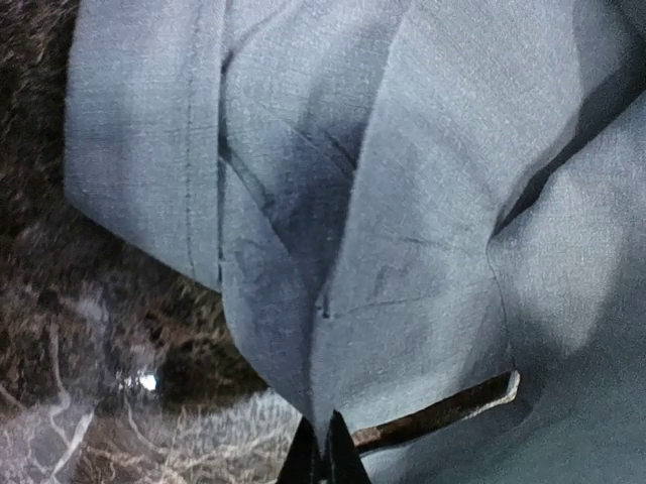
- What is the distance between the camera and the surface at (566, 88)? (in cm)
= 11
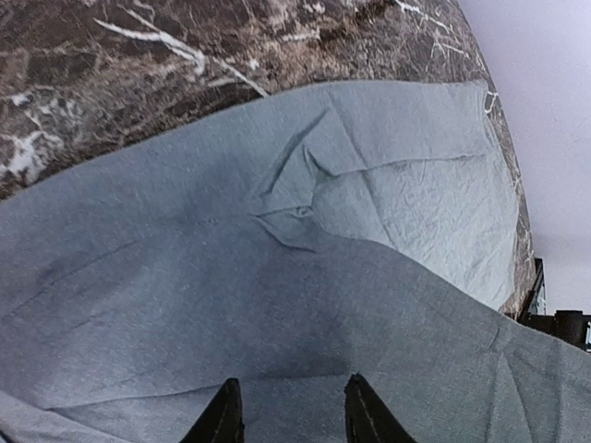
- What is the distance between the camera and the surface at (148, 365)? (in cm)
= 13
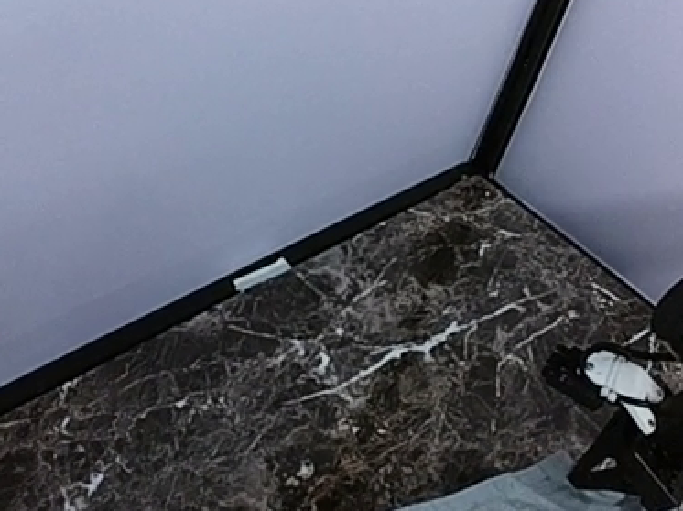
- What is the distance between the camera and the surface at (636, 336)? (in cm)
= 64
